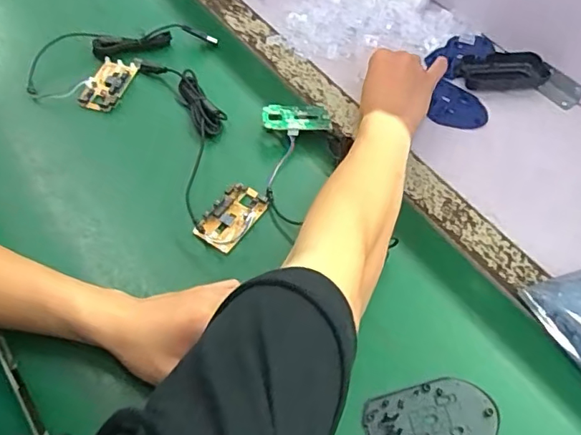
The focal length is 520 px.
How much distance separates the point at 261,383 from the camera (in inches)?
9.46

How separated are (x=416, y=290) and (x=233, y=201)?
8.20 inches

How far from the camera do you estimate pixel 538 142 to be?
2.100ft

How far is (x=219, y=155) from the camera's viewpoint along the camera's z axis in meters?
0.591

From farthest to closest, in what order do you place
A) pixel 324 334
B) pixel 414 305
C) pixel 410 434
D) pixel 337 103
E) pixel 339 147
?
pixel 337 103 → pixel 339 147 → pixel 414 305 → pixel 410 434 → pixel 324 334

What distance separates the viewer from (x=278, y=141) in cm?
60.9

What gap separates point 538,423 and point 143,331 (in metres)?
0.344

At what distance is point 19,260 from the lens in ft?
1.504

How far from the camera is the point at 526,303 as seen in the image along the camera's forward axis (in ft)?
1.606

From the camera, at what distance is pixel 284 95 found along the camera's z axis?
2.078 feet

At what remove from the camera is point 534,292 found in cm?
49.2

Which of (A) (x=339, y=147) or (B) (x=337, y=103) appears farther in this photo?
(B) (x=337, y=103)

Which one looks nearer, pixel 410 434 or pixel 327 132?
pixel 410 434

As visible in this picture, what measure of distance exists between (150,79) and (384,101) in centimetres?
29.7

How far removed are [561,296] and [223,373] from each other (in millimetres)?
378

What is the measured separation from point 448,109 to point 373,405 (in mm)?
385

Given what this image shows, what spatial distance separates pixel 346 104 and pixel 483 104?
0.182 metres

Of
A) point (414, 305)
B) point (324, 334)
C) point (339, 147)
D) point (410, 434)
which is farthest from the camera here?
point (339, 147)

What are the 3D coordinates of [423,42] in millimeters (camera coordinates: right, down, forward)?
(184, -242, 711)

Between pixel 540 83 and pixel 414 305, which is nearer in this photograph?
pixel 414 305

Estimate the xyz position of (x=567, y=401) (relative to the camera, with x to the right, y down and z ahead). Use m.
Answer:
(0.242, 0.161, 0.450)

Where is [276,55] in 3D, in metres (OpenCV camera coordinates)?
(-0.018, -0.217, 0.688)

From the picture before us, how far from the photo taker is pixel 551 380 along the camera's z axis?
1.506 ft
